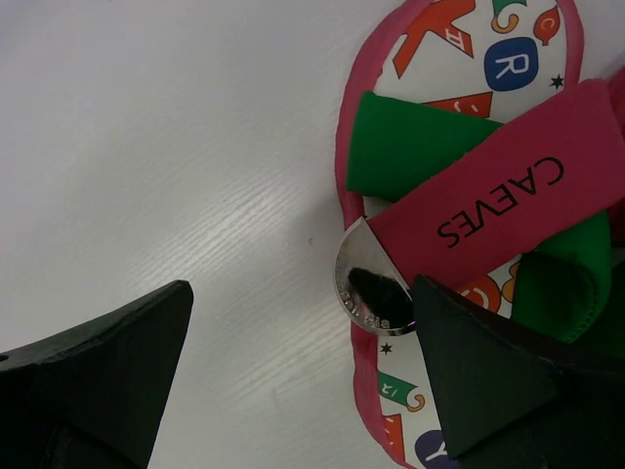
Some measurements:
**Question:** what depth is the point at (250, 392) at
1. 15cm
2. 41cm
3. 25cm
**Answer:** 3

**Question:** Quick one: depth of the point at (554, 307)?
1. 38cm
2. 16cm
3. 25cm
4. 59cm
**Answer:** 2

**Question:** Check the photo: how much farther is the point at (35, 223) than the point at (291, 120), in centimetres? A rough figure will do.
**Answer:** 3cm

